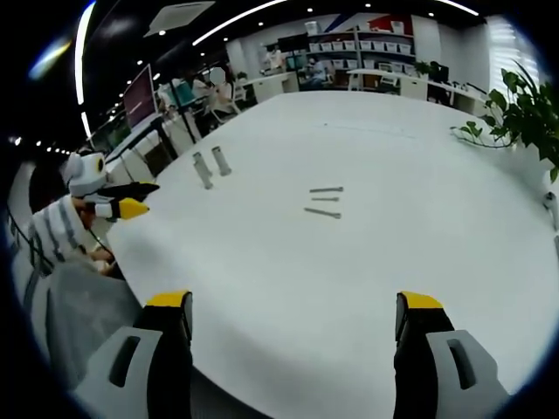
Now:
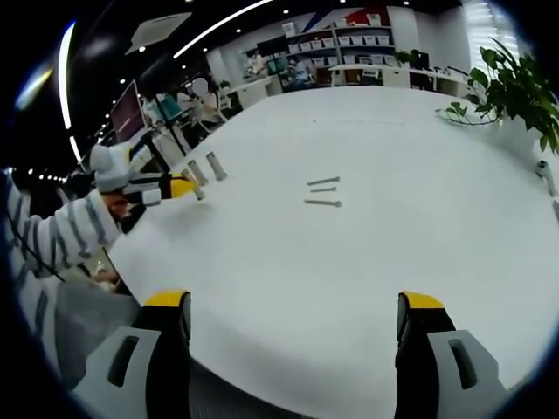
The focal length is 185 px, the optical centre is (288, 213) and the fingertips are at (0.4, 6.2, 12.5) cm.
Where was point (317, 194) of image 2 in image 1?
[318, 203]
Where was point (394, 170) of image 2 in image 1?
[400, 185]
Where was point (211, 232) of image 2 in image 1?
[211, 228]
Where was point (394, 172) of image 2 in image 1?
[399, 187]
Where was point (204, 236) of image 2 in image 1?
[204, 231]
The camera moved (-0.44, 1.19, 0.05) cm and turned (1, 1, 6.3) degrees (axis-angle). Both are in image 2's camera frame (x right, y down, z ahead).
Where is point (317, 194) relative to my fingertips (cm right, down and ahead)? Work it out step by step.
Same point in image 1: (318, 203)
Lens distortion: small
With the camera's turn undone = (318, 203) rotated by (-1, -1, -6.3) degrees = (314, 203)
Disparity in y = 203 - 194 = 9 px, too small to triangulate
Depth: about 27.5 cm
Right of the camera = (x - centre x) * depth / focal length = (317 - 288) * 27.5 / 185 = 4.3 cm
Down from the camera = (y - centre y) * depth / focal length = (194 - 213) * 27.5 / 185 = -2.8 cm
From the fingertips = (right, down, depth) - fingertips = (4.3, -2.8, 27.5) - (0.4, 6.2, 12.5) = (3.9, -9.0, 15.0) cm
Between the fingers? no
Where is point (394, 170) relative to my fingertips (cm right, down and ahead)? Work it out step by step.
Same point in image 1: (400, 185)
Lens distortion: too large to triangulate
Depth: about 26.7 cm
Right of the camera: about 17.6 cm
Down from the camera: about -7.1 cm
From the fingertips = (right, down, depth) - fingertips = (17.6, -7.1, 26.7) - (0.4, 6.2, 12.5) = (17.2, -13.3, 14.2) cm
Between the fingers? no
